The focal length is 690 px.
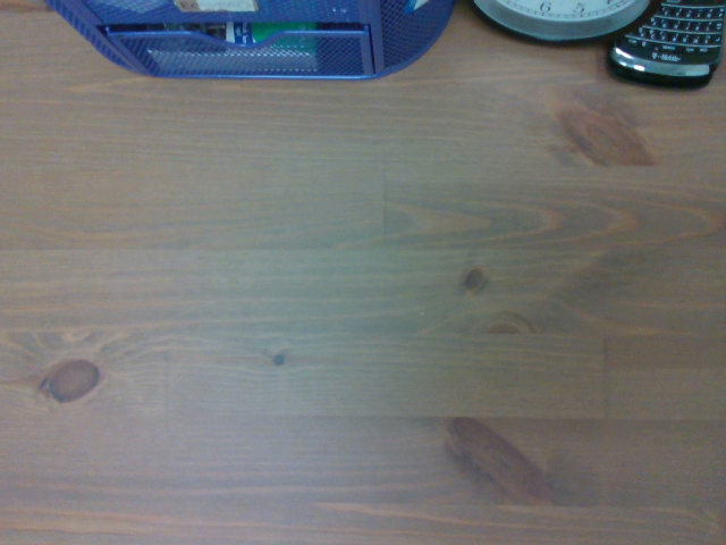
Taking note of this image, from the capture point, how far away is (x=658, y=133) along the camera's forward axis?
44.4 cm

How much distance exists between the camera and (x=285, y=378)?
43.2cm

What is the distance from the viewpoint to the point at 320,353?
433 mm

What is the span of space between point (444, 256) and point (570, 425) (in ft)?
0.420

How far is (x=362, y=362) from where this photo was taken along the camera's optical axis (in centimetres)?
43.1

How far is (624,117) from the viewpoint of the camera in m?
0.446

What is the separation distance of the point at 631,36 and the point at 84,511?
449mm

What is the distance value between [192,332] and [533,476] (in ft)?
0.750

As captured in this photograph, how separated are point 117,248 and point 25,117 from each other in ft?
0.364

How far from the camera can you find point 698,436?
0.416m

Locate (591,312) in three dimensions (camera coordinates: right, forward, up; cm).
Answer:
(14.1, 42.9, -2.9)

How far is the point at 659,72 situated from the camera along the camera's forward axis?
436 mm

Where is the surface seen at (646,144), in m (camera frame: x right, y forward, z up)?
(0.180, 0.443, 0.078)

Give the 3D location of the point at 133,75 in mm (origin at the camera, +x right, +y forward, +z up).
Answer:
(-154, 461, 127)

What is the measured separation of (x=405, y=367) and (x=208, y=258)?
0.145 m

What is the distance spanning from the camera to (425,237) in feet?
1.450

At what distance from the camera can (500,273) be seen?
436 millimetres

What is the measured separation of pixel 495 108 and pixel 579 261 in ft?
0.372
